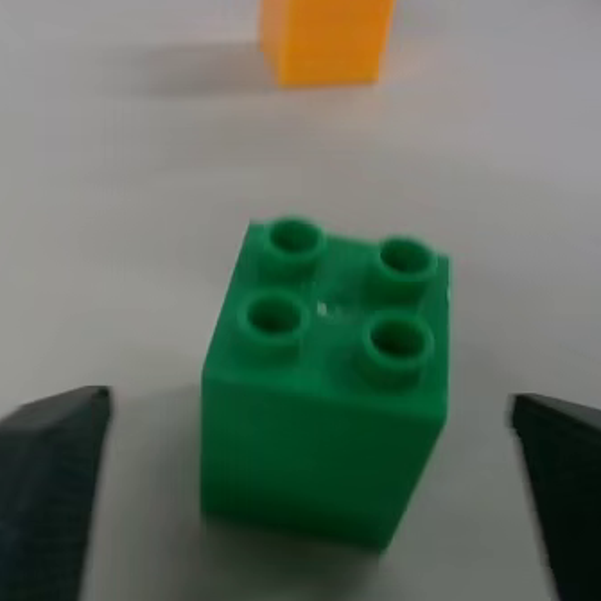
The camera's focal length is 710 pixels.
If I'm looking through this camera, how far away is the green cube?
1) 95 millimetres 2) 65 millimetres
1
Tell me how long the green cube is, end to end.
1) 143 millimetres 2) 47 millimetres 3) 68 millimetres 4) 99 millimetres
2
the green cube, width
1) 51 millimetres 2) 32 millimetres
2
